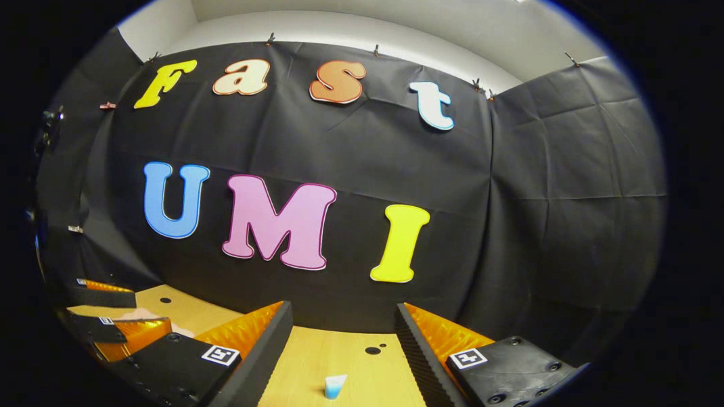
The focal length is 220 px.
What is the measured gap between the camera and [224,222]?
60.9 cm

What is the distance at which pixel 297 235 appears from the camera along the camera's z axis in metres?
0.646

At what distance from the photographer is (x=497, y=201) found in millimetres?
749

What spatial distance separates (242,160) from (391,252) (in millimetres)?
605

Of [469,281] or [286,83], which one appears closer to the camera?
[286,83]

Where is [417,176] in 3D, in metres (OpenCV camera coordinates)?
(0.192, -0.104, 0.721)

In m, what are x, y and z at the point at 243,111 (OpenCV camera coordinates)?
(-0.410, -0.379, 0.620)

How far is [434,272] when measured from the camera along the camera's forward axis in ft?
2.386

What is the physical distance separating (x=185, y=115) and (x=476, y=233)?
1257 millimetres

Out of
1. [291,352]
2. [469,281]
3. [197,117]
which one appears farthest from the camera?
[469,281]

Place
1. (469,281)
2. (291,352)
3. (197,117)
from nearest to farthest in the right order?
(291,352)
(197,117)
(469,281)

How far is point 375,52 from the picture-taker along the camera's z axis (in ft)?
2.427

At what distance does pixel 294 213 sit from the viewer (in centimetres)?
64.4

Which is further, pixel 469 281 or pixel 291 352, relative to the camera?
pixel 469 281

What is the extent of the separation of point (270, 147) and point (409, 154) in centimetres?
46.7

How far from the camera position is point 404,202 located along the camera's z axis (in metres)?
0.709

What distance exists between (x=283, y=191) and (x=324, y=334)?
61.2 cm

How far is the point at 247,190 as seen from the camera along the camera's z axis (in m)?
0.621

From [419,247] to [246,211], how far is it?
0.594m

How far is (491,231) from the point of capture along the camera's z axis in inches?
29.11

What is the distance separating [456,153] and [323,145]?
1.620ft

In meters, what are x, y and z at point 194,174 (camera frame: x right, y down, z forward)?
(-0.578, -0.123, 0.581)
